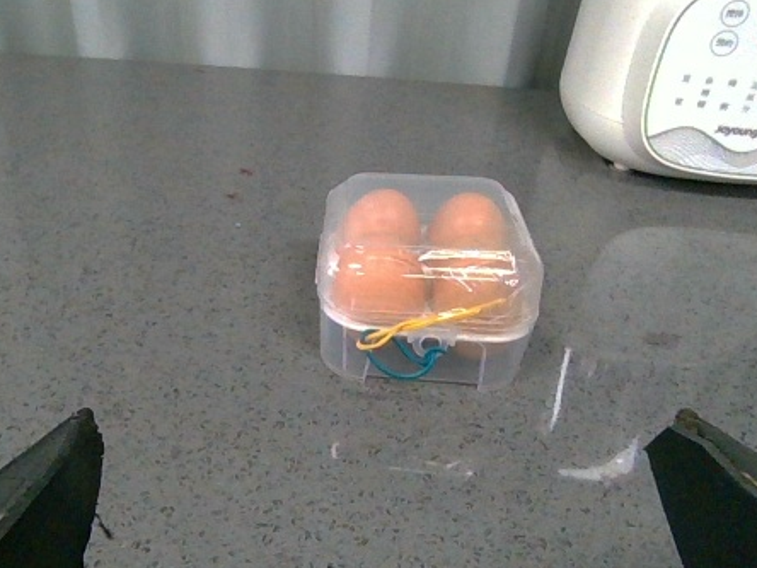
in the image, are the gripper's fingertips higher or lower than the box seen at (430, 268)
The gripper's fingertips are lower in the image.
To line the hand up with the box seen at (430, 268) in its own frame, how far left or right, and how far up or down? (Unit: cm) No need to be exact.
To line the gripper up with the box seen at (430, 268) in its own frame, it should move 4 cm to the right and 7 cm down.
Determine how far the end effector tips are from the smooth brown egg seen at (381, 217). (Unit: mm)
roughly 238 mm
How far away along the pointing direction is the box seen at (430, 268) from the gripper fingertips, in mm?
Something like 184 mm.
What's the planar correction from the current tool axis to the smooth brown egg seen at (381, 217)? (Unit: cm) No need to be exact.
The alignment correction needed for the smooth brown egg seen at (381, 217) in the end effector's frame is 2 cm to the right and 6 cm down.
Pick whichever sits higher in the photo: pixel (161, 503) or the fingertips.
In the photo, the fingertips appear higher than pixel (161, 503).
